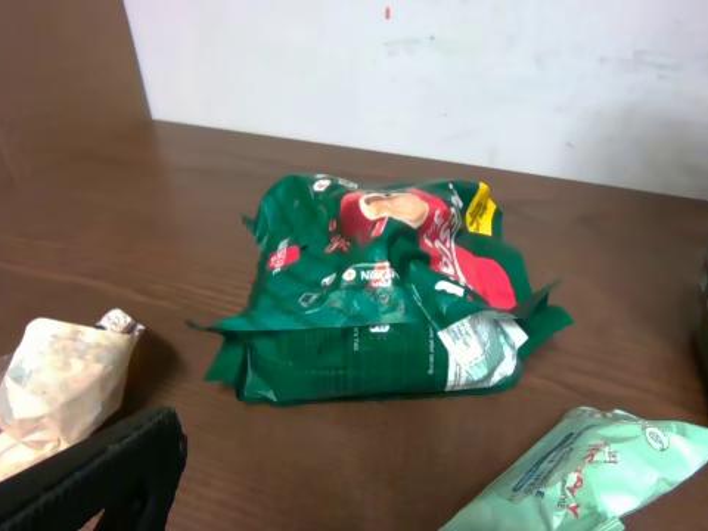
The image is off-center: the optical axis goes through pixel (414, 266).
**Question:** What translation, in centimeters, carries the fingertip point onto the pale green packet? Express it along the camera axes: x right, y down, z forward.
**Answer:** 8.9, 5.3, 12.0

